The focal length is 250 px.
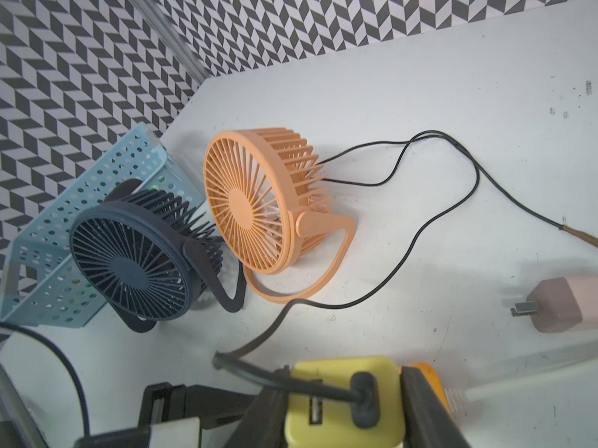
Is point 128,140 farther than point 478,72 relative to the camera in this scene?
Yes

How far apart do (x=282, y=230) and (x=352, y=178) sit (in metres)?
0.150

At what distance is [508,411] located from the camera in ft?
0.503

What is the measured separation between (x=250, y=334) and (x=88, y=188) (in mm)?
419

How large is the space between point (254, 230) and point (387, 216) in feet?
0.467

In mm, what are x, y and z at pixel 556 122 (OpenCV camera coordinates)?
(267, -99, 236)

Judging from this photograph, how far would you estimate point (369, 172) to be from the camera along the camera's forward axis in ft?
1.012

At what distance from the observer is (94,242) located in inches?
9.92

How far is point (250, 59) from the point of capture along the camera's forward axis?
0.596 metres

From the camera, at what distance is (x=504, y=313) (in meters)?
0.180

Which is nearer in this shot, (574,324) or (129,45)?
(574,324)

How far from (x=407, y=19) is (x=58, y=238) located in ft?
2.239

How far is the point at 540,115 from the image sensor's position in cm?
24.8

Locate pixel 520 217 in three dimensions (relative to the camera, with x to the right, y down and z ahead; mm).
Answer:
(201, -5, 207)

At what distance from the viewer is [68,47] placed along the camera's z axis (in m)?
0.552

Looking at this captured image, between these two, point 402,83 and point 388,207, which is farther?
point 402,83

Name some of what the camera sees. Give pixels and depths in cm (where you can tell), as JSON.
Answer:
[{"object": "orange fan", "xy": [259, 205], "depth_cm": 21.4}, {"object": "yellow plug", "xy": [333, 398]}]

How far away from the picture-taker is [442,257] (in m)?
0.221
